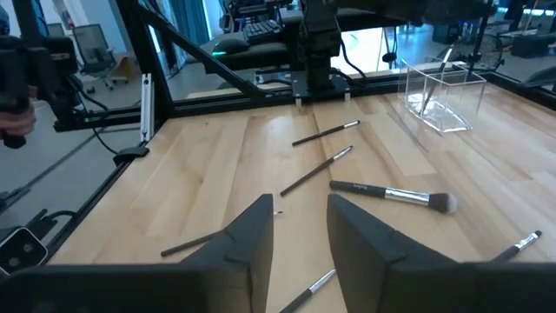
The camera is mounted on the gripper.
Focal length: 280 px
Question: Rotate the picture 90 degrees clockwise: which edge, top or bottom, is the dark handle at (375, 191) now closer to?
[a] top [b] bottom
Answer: [b]

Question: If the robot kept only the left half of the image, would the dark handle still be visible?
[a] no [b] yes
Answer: [a]

